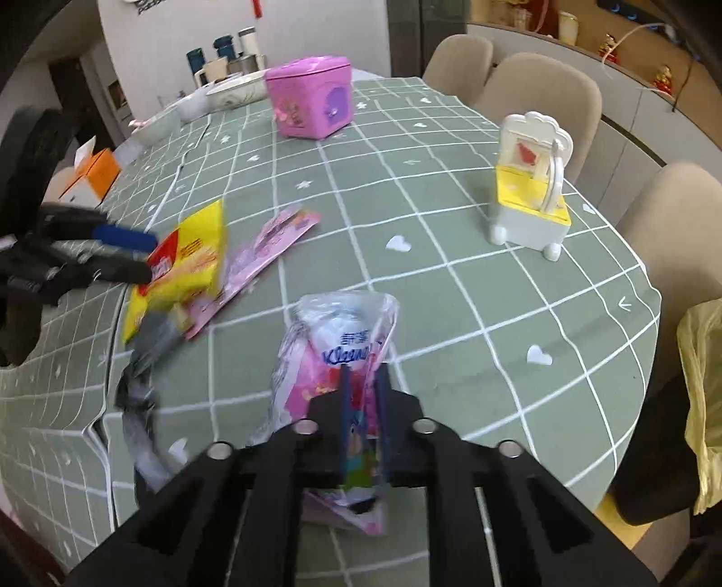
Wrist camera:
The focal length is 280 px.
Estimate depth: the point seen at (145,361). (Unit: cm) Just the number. 13.8
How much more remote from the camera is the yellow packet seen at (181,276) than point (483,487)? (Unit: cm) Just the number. 8.5
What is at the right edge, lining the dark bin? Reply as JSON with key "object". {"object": "yellowish trash bag"}
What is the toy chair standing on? The green checked tablecloth
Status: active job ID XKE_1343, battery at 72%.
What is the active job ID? XKE_1343
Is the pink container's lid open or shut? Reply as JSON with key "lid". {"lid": "shut"}
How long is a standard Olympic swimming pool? An Olympic swimming pool is 50 metres long.
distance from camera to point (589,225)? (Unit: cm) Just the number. 17.7
